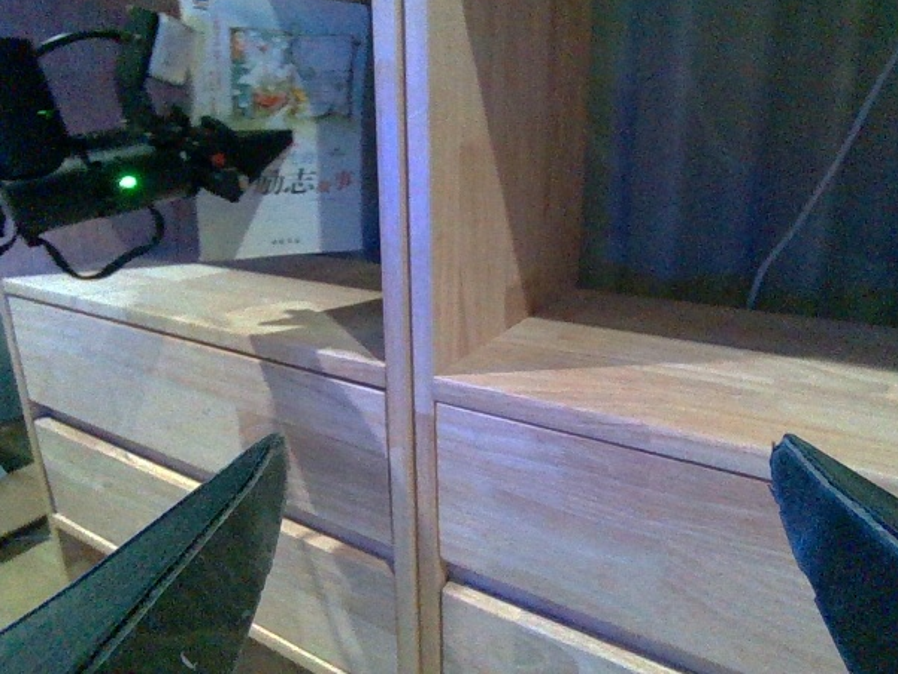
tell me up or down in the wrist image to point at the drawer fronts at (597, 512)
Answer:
down
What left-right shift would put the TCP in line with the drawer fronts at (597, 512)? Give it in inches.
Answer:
2.7in to the right
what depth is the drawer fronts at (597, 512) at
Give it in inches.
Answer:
15.0in
